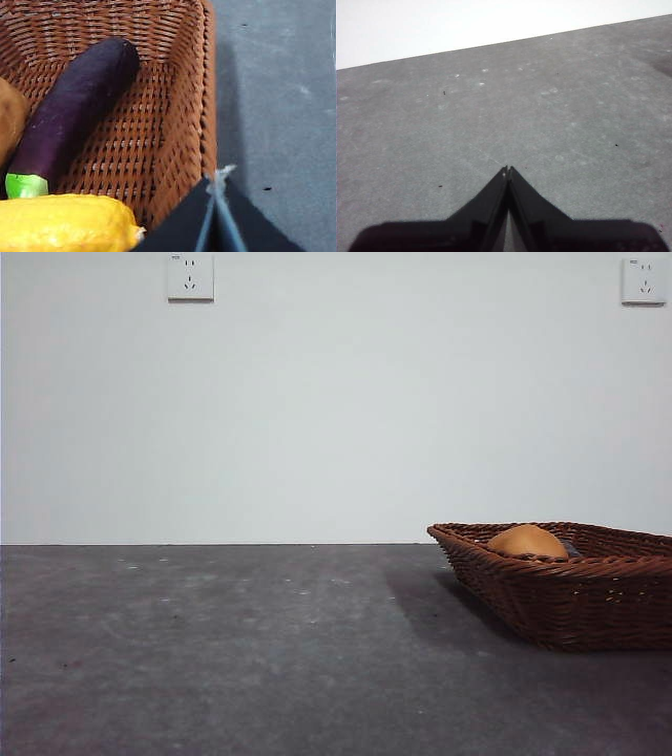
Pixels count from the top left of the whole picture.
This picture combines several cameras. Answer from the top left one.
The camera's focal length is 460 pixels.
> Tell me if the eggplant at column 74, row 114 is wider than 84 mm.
no
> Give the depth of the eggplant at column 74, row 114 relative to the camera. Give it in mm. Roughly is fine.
292
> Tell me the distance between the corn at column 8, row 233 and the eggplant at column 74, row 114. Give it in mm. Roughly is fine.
103
